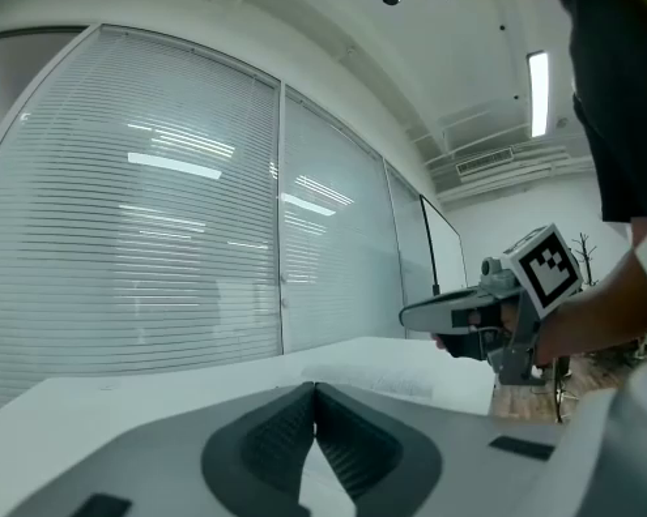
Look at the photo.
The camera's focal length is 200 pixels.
Query: How far from the camera would you say the surface at column 271, row 329 is?
Result: Roughly 659 millimetres
Query: Is the book located at column 373, row 379 nearer the camera than the surface at column 398, row 167, or is it the reverse?
Result: The book located at column 373, row 379
Query: Depth-wise, which is further back, the surface at column 370, row 159 or the surface at column 224, row 123?
Result: The surface at column 370, row 159
Query: What distance separates the book located at column 373, row 379 from the surface at column 145, row 199?
Result: Roughly 796 millimetres
Query: How far away from the viewer does the surface at column 333, row 398 sit?
Result: Roughly 83 millimetres
Query: Not the pixel distance, the real one: how far is the surface at column 398, row 167 from the surface at column 271, row 329?
Result: Roughly 1985 millimetres
